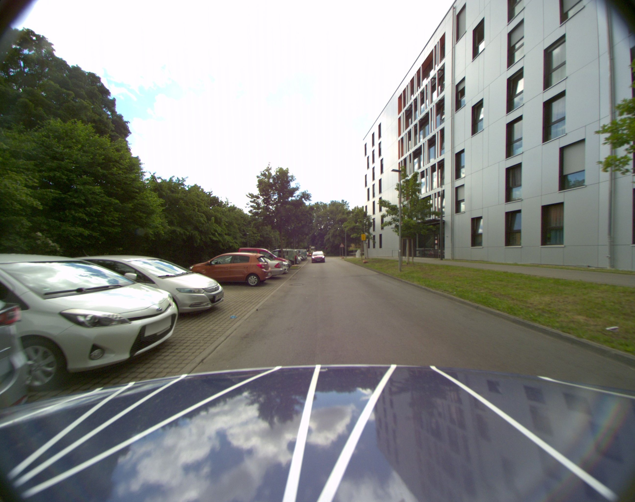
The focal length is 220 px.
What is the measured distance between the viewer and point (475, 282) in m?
8.43

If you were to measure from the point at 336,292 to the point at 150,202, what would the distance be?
38.3ft

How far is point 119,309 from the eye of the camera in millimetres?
3120

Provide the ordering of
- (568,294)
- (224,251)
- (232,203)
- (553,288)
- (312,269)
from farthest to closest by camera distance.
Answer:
1. (232,203)
2. (224,251)
3. (312,269)
4. (553,288)
5. (568,294)

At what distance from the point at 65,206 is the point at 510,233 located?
77.8 feet

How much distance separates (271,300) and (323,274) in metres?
8.43

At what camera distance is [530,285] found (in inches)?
284

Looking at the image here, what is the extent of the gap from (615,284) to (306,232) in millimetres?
39850

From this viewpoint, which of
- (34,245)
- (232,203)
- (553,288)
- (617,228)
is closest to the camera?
(553,288)

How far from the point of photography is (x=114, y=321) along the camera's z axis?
2886mm

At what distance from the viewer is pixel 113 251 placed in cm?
1415

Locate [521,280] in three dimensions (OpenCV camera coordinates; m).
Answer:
(7.13, 0.94, 7.84)

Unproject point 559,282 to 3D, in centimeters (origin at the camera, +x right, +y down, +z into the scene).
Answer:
(773, 93, 716)

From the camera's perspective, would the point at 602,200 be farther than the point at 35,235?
Yes

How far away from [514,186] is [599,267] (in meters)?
6.43

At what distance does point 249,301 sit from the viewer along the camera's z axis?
748cm

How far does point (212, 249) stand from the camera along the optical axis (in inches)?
956

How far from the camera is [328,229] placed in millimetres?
71988

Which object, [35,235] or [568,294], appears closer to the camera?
[568,294]

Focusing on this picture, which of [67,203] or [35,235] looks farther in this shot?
[67,203]

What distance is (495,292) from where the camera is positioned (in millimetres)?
7037

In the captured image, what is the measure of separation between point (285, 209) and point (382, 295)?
15247 millimetres

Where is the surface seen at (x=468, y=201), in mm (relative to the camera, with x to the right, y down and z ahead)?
(11612, -4054, 17317)
